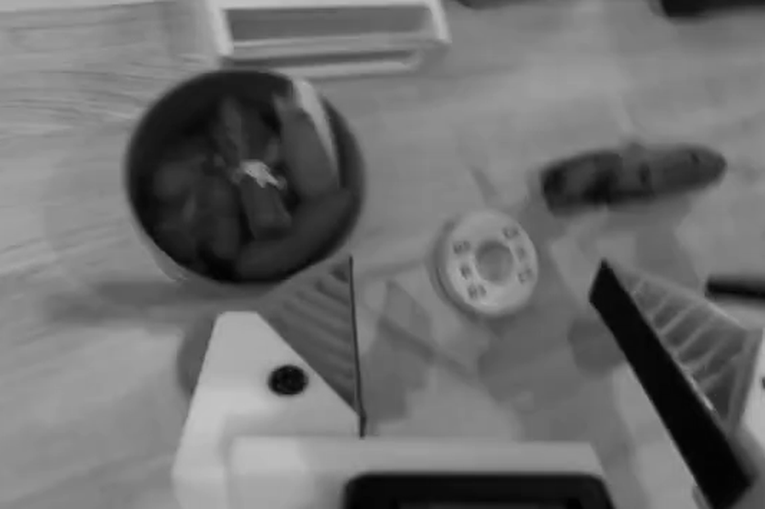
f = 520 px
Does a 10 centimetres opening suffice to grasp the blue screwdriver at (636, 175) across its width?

yes

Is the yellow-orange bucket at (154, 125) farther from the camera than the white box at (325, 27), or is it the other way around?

white box

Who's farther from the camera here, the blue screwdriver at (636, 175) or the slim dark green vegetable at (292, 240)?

blue screwdriver

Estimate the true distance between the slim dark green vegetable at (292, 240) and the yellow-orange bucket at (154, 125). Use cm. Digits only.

10

